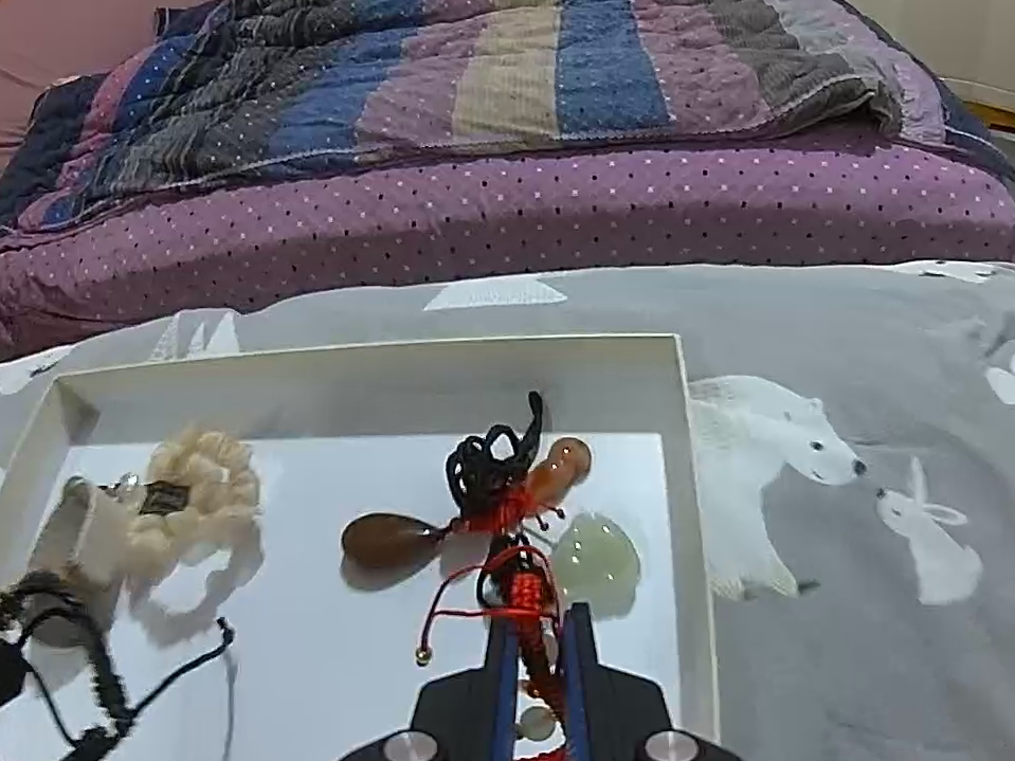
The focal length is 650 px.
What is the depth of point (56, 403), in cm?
29.0
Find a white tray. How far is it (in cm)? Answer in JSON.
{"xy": [348, 429], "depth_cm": 28.6}
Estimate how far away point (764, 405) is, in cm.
27.2
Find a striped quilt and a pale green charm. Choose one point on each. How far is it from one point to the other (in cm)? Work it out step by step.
Striped quilt: pixel (554, 32), depth ~ 108.5 cm
Pale green charm: pixel (595, 562), depth ~ 22.9 cm
Difference across the image ~ 86.0 cm
Depth difference = 108.5 - 22.9 = 85.6 cm
Straight-line distance = sqrt(difference across the image**2 + depth difference**2) = sqrt(86.0**2 + 85.6**2) = 121.3 cm
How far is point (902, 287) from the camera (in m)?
0.310
